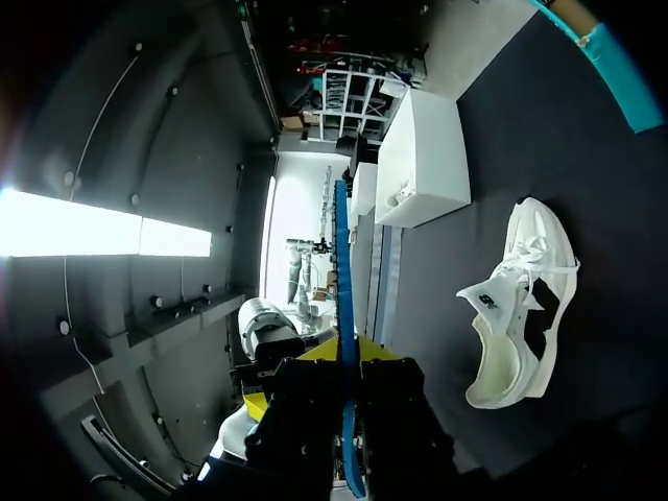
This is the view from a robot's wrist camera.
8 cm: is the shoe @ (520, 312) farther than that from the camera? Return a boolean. true
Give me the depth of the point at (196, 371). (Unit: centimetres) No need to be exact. 293 cm
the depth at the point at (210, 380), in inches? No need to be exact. 132 in
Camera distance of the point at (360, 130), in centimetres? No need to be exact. 408 cm
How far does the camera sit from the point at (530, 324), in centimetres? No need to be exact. 18 cm
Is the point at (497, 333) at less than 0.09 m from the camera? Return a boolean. false
